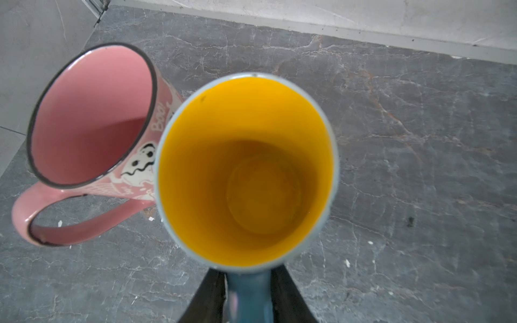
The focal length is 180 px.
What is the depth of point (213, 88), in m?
0.079
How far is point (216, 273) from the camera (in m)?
0.077
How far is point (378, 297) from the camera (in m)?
0.151
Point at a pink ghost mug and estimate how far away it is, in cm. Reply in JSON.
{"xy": [92, 112], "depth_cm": 13.5}
